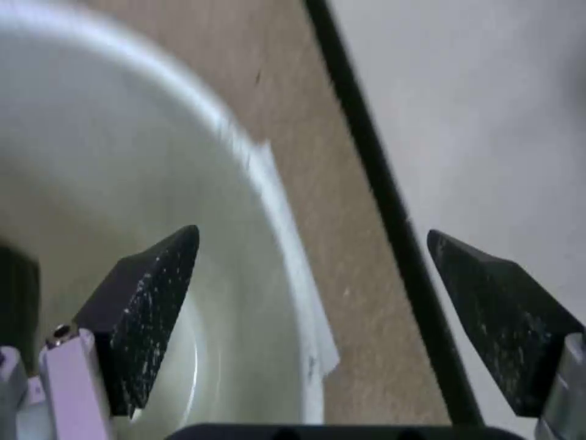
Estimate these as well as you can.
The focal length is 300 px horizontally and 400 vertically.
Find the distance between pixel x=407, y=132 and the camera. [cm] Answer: 43.5cm
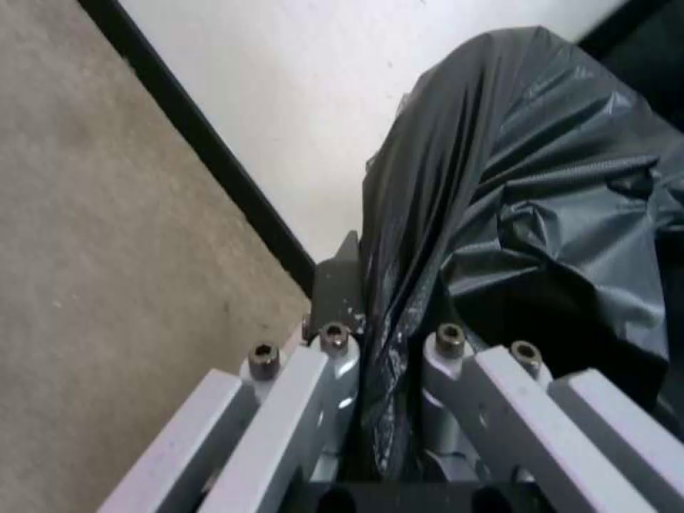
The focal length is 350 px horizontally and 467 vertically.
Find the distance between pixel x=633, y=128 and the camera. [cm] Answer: 14.5cm
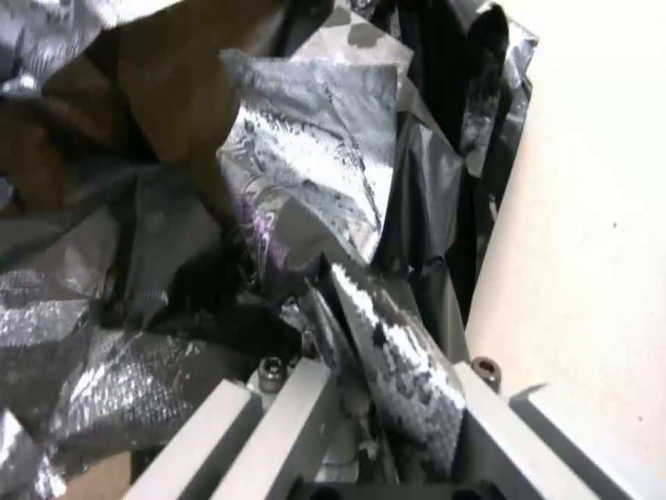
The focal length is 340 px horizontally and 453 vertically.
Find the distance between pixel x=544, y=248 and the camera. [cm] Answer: 36.3cm
